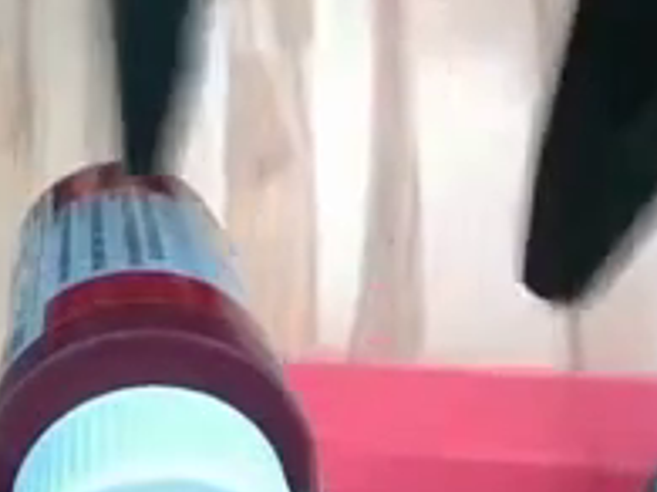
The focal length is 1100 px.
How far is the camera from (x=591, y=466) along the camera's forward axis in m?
0.43

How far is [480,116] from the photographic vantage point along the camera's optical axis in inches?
20.35

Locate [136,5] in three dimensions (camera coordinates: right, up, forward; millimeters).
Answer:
(-20, 25, 115)

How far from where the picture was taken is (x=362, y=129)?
524 millimetres

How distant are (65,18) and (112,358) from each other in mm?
518

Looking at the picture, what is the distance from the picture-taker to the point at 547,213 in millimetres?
136

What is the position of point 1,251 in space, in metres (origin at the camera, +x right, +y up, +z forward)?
(-0.159, -0.001, 0.521)

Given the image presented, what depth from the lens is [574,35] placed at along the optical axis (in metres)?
0.14

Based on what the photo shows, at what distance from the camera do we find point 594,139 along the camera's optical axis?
131 mm

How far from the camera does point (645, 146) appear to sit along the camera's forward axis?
126mm

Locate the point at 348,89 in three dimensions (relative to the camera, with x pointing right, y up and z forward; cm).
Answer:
(0.6, 7.2, 53.5)

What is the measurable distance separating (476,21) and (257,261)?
15.0 centimetres

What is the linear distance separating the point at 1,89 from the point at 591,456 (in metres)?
0.34

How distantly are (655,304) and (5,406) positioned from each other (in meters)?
0.39

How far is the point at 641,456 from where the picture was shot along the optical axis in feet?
1.41

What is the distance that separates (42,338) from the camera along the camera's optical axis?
0.11 meters
